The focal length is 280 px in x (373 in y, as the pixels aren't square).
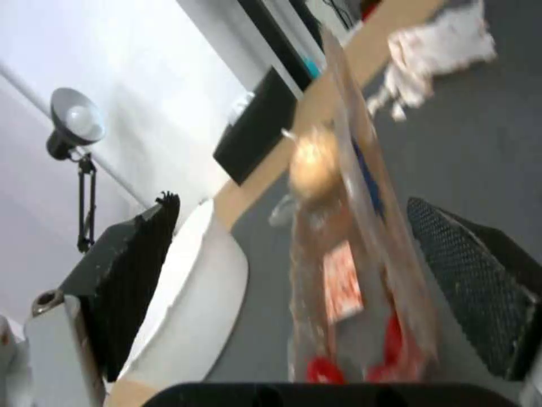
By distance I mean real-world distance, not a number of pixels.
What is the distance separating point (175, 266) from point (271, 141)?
307 mm

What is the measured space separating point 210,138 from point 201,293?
555mm

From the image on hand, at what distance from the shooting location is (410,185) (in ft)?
0.832

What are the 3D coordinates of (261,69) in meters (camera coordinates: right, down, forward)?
(-0.028, -0.305, 0.857)

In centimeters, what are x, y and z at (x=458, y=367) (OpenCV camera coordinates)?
(11.0, 7.3, 15.8)

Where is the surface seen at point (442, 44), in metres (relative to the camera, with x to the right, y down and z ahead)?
(0.182, -0.124, 0.289)

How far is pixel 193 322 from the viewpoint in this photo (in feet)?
1.089

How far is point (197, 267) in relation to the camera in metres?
0.334

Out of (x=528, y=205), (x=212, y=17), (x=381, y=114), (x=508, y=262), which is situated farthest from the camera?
(x=212, y=17)

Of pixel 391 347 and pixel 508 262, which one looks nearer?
pixel 508 262

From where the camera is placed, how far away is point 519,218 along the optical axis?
170 mm

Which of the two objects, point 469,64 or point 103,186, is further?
point 103,186

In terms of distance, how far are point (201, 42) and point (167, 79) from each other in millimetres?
134

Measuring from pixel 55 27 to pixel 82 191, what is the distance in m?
0.337

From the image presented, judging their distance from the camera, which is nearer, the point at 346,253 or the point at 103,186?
the point at 346,253

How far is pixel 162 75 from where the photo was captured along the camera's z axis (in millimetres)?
763

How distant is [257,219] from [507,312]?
17.73 inches

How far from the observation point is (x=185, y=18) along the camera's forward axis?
2.242 feet

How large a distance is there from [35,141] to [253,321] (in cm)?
100.7

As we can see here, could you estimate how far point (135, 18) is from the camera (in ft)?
2.305

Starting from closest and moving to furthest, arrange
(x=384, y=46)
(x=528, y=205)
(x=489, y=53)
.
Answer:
(x=528, y=205), (x=489, y=53), (x=384, y=46)

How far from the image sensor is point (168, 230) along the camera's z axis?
11.5 centimetres

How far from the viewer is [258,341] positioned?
0.323 meters
